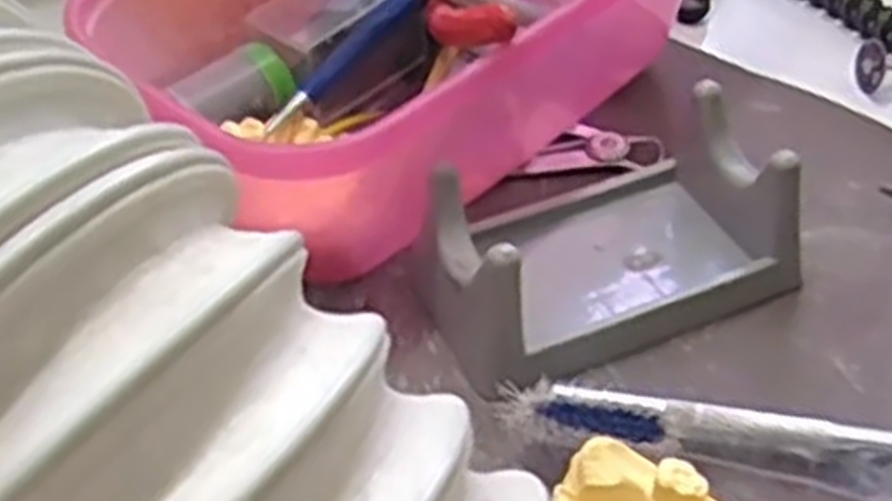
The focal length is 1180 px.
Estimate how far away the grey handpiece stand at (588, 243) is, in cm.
31.6
